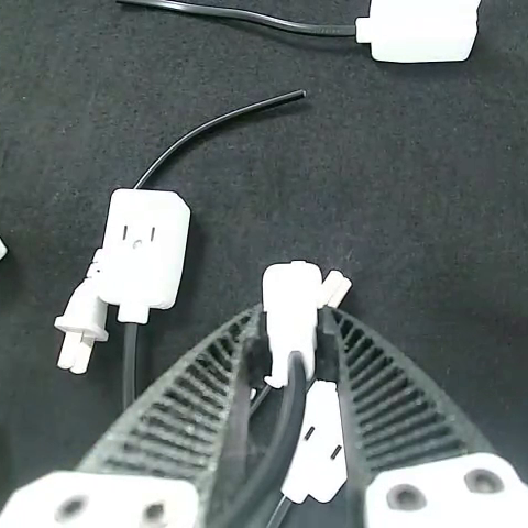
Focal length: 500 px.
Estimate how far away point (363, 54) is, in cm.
25.3
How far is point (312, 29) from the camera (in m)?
0.255
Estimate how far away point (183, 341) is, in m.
0.214
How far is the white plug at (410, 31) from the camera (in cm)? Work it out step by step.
Real size ≈ 5.7 cm
Edge pixels: (356, 31), (476, 31)
Size in pixels = 476 - 356 = 120 px
Distance from the camera = focal length * real size / size in pixels = 500 * 5.7 / 120 = 23.8 cm
